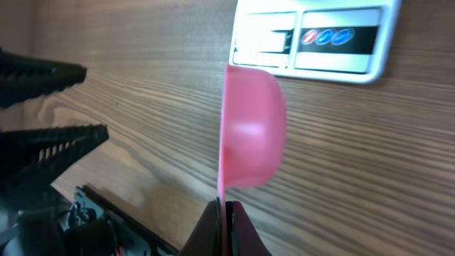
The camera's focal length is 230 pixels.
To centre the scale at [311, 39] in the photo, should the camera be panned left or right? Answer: right
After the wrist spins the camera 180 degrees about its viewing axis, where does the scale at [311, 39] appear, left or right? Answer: left
